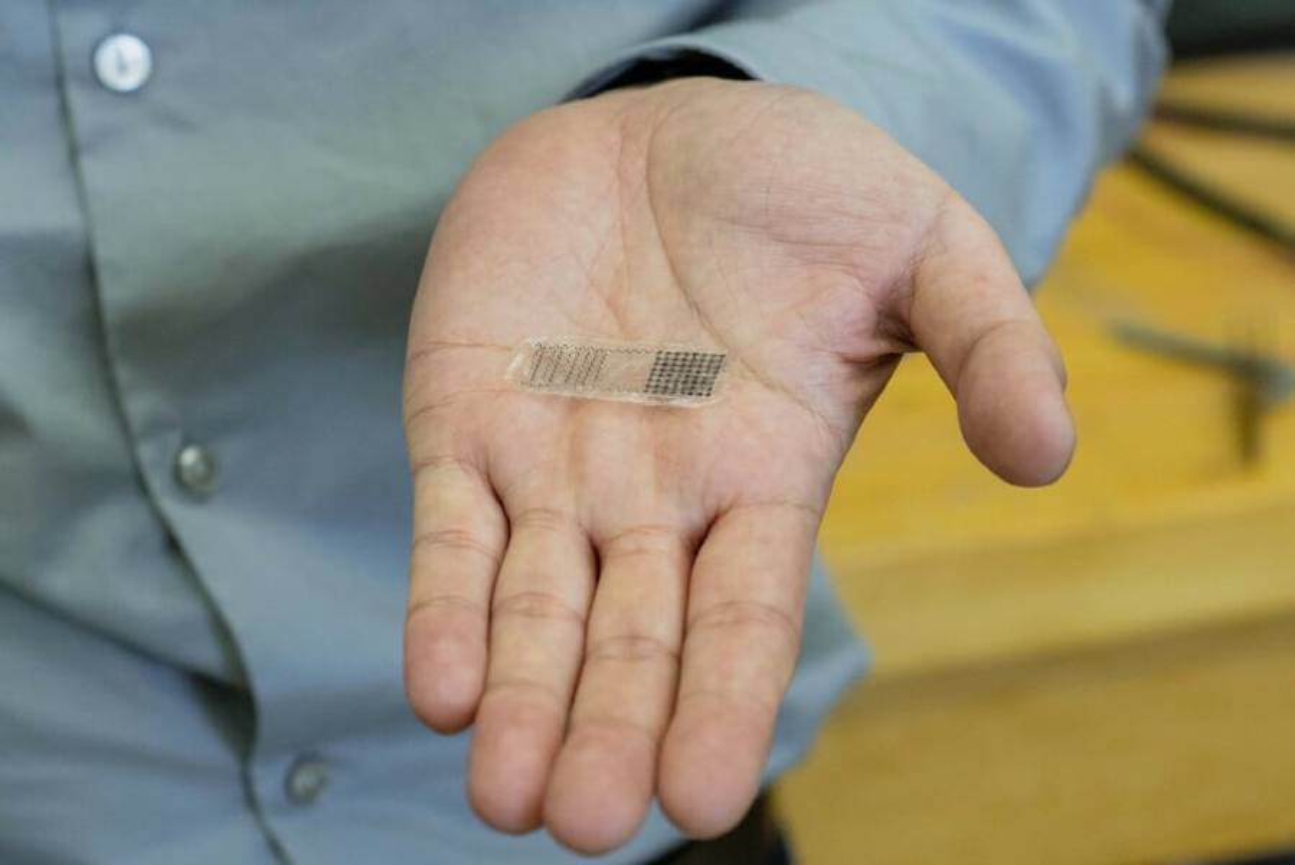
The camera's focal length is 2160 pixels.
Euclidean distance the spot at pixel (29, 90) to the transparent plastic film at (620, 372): 137 millimeters
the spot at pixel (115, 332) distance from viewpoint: 446 millimeters
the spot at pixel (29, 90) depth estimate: 441 millimeters
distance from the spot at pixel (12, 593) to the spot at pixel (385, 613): 77 millimeters
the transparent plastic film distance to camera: 417 millimeters
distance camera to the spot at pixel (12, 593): 447 millimeters
